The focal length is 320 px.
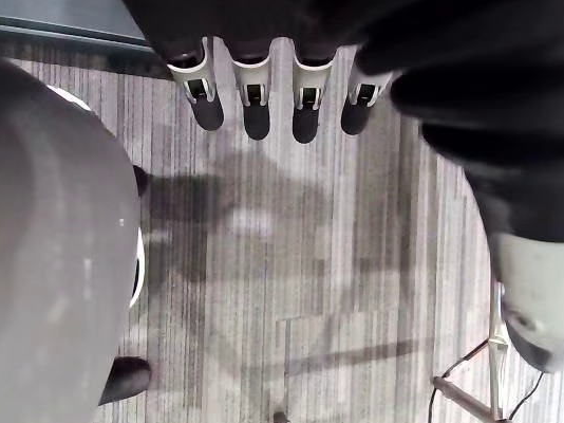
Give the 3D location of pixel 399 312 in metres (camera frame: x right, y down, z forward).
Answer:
(0.272, 0.233, 0.734)

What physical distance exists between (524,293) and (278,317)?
590 mm

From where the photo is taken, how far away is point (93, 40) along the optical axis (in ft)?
1.408

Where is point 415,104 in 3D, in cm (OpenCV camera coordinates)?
(3.1, -2.4, 7.3)

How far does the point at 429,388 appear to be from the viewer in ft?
2.518

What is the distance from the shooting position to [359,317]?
0.703 m

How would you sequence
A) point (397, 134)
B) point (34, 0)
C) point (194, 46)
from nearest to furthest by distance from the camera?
point (194, 46) < point (34, 0) < point (397, 134)

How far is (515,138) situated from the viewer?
62 millimetres

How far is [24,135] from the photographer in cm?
10.0

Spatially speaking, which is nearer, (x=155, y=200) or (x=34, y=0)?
(x=34, y=0)

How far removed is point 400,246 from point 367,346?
0.769ft

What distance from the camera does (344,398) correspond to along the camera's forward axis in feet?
2.294

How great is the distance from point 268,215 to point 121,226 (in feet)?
1.654

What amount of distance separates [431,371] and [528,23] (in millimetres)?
891

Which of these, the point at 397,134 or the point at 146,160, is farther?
the point at 397,134

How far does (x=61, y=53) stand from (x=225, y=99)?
260 mm

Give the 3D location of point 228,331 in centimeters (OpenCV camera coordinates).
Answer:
(-10.1, 22.9, 62.0)

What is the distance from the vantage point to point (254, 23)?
0.072 m

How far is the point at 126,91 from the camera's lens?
21.85 inches

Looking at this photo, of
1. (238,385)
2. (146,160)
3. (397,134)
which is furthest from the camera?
(397,134)

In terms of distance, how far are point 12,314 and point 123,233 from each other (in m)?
0.046

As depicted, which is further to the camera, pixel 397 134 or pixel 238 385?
pixel 397 134

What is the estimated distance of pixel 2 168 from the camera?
0.308ft
